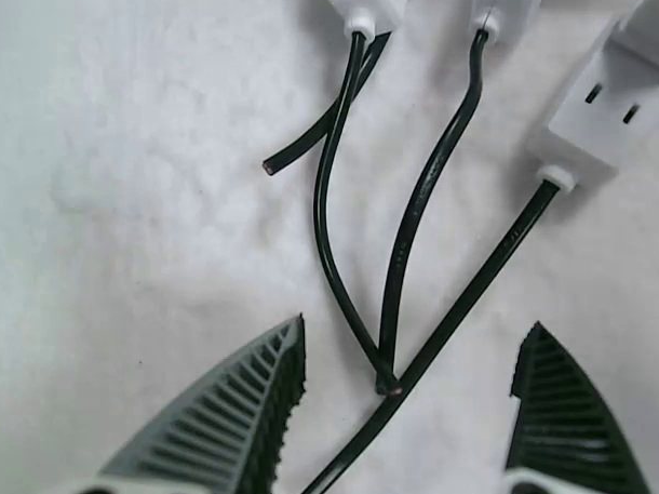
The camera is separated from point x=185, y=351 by 16 centimetres.
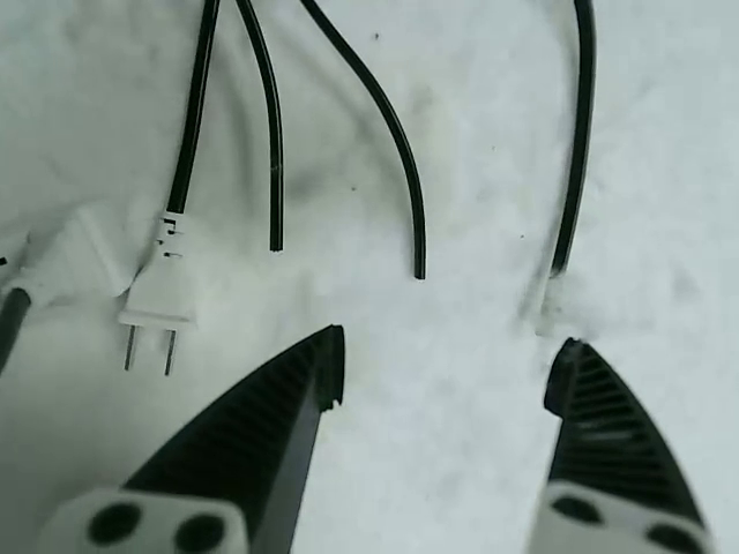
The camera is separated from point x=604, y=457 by 9 centimetres.
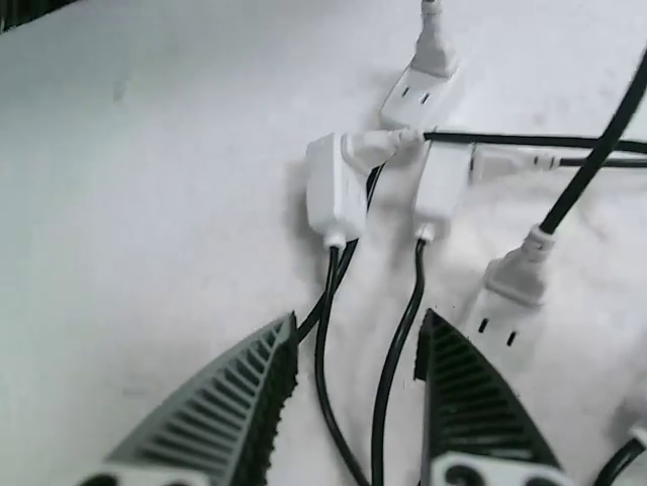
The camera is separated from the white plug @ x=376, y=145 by 21 centimetres.
